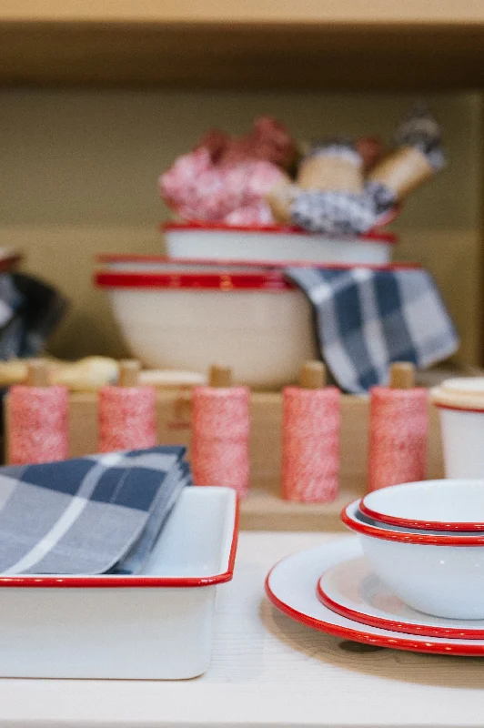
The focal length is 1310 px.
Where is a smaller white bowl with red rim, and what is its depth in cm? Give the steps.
Pixel: (275, 244)
Edge pixels: (164, 237), (391, 249)
Size in pixels = √((391 − 164)² + (249 − 237)²) = 227 px
Real size ≈ 24.0 cm
Depth = focal length × real size ÷ size in pixels = 1310 × 24.0 ÷ 227 = 138.5 cm
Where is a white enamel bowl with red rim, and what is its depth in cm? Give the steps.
Pixel: (213, 316)
Edge pixels: (95, 280), (314, 340)
Size in pixels = √((314 − 95)² + (340 − 280)²) = 227 px
Real size ≈ 23.5 cm
Depth = focal length × real size ÷ size in pixels = 1310 × 23.5 ÷ 227 = 135.6 cm
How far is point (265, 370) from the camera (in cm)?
137.1
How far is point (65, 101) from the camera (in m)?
1.640
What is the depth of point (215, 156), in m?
1.457
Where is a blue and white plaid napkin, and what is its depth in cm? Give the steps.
Pixel: (376, 320)
Edge pixels: (287, 275), (458, 342)
Size in pixels = √((458 − 287)² + (342 − 275)²) = 184 px
Real size ≈ 19.3 cm
Depth = focal length × real size ÷ size in pixels = 1310 × 19.3 ÷ 184 = 137.4 cm
